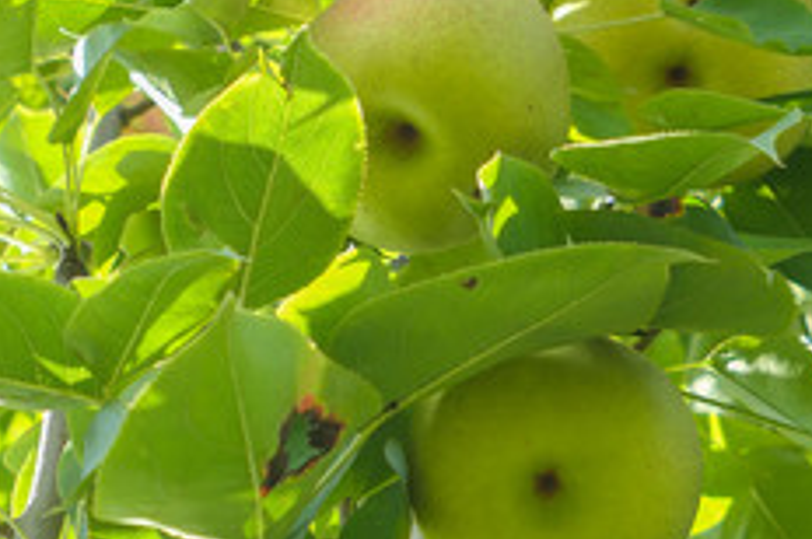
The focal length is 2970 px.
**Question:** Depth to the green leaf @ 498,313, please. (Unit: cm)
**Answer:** It's roughly 64.5 centimetres from the lens.

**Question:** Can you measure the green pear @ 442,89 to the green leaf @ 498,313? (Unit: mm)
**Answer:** roughly 81 millimetres

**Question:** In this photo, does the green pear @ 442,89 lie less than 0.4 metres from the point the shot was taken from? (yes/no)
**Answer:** no

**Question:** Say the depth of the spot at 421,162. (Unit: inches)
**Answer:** Around 28.2 inches.

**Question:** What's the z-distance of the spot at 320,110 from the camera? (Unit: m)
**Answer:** Around 0.645 metres.

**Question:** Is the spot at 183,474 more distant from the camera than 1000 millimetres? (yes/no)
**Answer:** no

